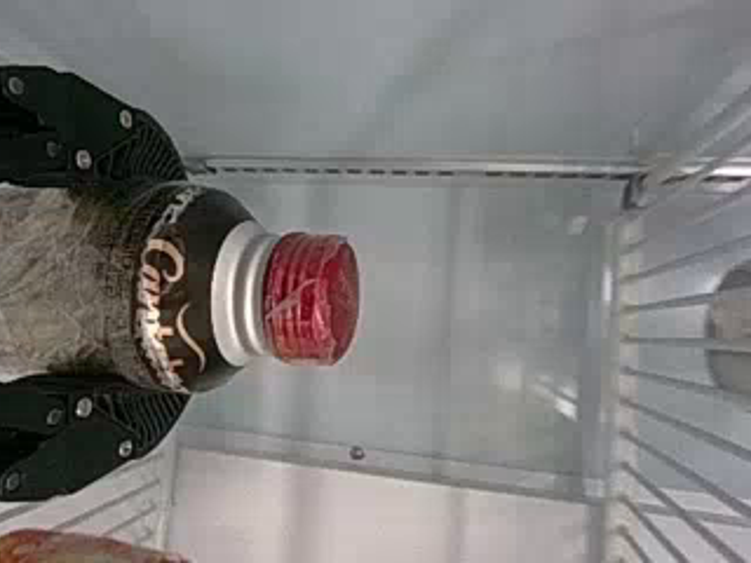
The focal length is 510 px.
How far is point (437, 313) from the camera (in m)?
0.33
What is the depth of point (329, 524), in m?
0.32
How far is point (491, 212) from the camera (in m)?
0.33
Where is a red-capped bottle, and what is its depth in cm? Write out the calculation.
Location: (134, 282)
Edges: (144, 186), (144, 385)
Size in the image = 385 - 186 = 199 px
Real size ≈ 5.8 cm
Depth = focal length × real size / size in the image = 510 × 5.8 / 199 = 14.9 cm
